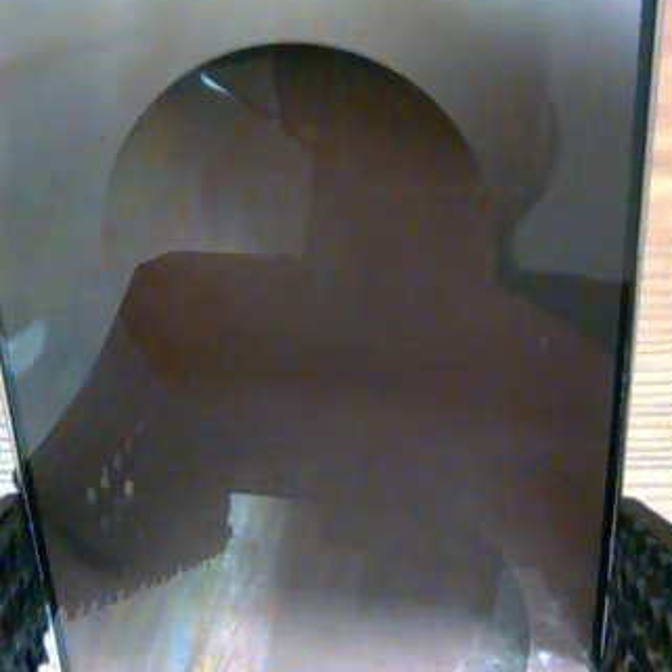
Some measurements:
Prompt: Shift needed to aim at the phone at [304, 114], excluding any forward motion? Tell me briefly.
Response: 0 centimetres left and 6 centimetres up, then it's aligned.

